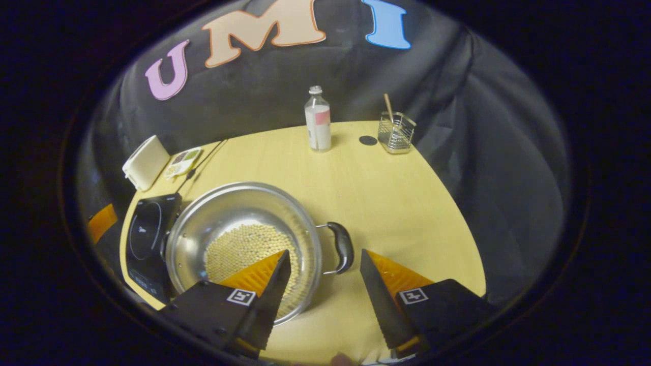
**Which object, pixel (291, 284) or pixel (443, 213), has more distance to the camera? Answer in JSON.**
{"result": "pixel (443, 213)"}

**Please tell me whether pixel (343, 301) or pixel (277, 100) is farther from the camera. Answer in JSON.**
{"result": "pixel (277, 100)"}

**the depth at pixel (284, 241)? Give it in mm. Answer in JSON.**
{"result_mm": 265}

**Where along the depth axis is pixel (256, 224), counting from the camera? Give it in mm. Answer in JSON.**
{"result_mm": 285}

